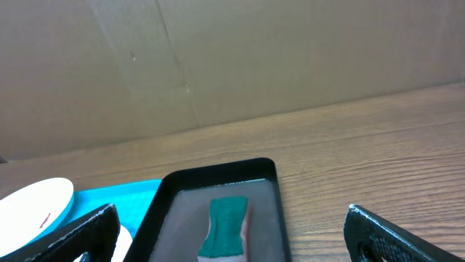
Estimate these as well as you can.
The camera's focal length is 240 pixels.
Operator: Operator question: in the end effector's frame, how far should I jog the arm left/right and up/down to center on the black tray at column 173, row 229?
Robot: Left: 8.4 centimetres; down: 20.0 centimetres
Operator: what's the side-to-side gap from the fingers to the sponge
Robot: Left: 0.8 centimetres
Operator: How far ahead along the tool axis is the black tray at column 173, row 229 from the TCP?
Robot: 17.7 centimetres
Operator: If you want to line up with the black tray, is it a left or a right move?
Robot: Left
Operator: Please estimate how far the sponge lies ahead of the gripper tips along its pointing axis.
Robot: 10.7 centimetres
